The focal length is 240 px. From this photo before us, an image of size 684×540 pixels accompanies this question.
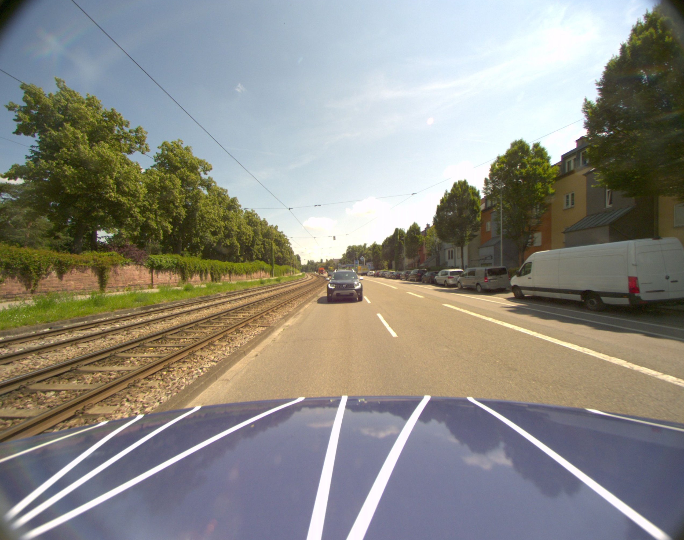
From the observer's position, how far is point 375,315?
9.08 m

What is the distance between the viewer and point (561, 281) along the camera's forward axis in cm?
1085

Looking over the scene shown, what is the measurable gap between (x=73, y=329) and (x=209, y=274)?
23.4m

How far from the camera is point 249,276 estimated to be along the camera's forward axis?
42.9 m

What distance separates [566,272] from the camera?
1060cm

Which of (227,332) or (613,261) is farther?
(613,261)

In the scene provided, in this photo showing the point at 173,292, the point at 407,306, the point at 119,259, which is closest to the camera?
the point at 407,306

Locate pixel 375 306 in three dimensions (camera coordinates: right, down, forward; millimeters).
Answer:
(1522, 1699, 11226)

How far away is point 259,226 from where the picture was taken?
5506 cm

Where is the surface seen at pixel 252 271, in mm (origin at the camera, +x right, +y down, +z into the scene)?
(-15928, 238, 43723)

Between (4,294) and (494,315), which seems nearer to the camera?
(494,315)

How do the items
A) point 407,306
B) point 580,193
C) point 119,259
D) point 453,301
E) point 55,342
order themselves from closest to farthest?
point 55,342
point 407,306
point 453,301
point 119,259
point 580,193

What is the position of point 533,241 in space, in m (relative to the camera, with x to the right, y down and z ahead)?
(18.43, -2.74, 23.37)

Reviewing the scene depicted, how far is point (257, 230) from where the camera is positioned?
176 feet

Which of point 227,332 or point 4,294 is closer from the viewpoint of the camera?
point 227,332

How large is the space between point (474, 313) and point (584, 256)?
18.4ft

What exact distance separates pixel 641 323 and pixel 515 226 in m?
14.8

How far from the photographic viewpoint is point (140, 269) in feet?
62.3

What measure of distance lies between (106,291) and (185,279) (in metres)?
8.32

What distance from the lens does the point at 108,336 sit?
20.7 ft

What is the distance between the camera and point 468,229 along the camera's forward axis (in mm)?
28796

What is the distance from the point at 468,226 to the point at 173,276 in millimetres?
31804

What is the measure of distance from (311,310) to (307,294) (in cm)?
700
